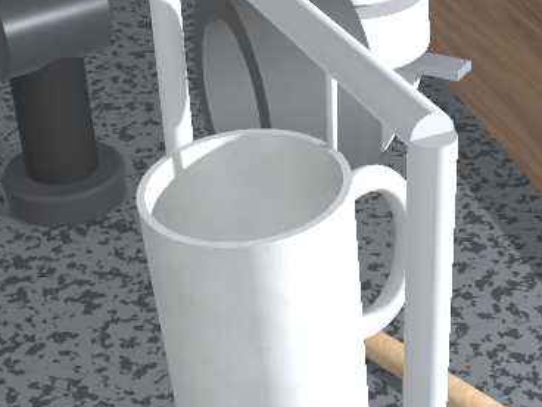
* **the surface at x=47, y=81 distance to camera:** 1.106 metres
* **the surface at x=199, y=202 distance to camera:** 0.435 metres
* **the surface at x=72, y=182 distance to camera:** 1.167 metres
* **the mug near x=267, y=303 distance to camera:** 0.381 metres
